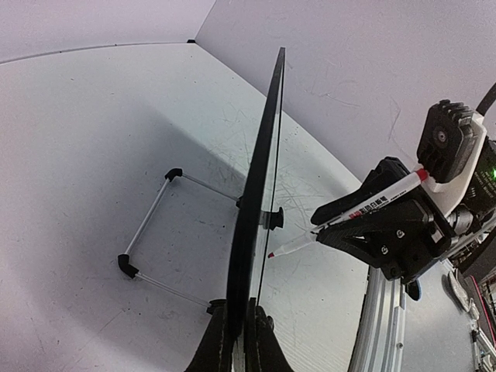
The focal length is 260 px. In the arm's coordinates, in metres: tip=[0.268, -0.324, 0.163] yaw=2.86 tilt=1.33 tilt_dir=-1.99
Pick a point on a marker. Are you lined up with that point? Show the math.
Marker: at (411, 181)
Where the gripper would land, going straight down: (152, 360)
Offset right in the image ≈ 0.104 m
Offset up in the image ≈ 0.082 m
Image right, in the arm's axes = (cos(yaw), sin(yaw)) = (cos(2.86), sin(2.86)) = (-0.961, 0.278)
Image up, in the arm's axes = (-sin(yaw), cos(yaw)) = (-0.278, -0.961)
Move = offset right × image right + offset up × image up = 0.104 × (-0.961, 0.278) + 0.082 × (-0.278, -0.961) = (-0.123, -0.050) m
Goal = tip + move = (0.268, -0.324) + (-0.123, -0.050) = (0.145, -0.374) m
Length of the move = √((-0.123)² + (-0.050)²) = 0.133 m
Lined up (within 0.02 m)? 0.133 ≥ 0.02, so no
